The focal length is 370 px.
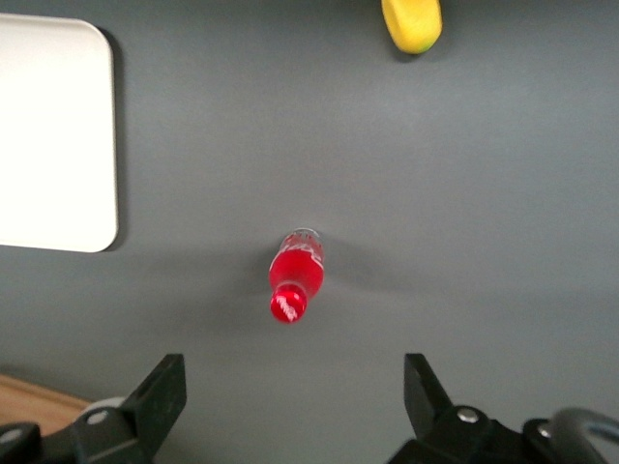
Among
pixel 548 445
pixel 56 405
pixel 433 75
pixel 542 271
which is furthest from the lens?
pixel 56 405

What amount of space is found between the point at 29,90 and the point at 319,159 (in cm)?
34.4

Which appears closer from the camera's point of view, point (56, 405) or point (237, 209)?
point (237, 209)

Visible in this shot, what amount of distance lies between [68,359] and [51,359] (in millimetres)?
23

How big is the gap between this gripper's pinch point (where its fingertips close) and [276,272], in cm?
16.6

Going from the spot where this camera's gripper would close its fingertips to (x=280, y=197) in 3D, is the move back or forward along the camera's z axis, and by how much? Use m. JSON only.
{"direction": "forward", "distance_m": 0.288}

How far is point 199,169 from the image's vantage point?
0.44 m

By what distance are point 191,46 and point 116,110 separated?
0.12 meters

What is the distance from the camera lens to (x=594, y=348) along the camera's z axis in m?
0.47

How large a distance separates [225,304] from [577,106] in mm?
473

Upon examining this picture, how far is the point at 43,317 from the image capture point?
0.48 metres

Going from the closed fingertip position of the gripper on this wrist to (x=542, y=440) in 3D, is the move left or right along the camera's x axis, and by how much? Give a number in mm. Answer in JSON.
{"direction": "right", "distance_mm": 62}

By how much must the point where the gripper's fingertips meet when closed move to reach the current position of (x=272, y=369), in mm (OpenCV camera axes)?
(-45, 127, 332)

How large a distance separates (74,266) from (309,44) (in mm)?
393

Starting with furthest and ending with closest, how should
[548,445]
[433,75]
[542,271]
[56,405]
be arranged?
1. [56,405]
2. [542,271]
3. [433,75]
4. [548,445]

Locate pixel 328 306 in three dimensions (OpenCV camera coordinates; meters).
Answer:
(0.018, 0.093, 0.468)

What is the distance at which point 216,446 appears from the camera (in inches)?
20.18

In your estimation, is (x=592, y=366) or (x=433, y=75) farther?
(x=592, y=366)

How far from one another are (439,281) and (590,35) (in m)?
0.32

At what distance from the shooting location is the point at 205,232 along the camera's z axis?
17.85 inches

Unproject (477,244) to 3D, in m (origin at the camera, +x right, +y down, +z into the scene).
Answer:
(0.197, 0.014, 0.448)

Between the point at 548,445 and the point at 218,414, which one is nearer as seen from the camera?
the point at 548,445

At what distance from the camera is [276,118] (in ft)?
1.40

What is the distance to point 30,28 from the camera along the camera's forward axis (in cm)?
41.3

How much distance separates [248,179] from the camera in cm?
44.0

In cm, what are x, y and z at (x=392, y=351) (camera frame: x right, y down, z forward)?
(10.1, 15.3, 47.8)

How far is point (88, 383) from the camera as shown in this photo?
0.50 metres
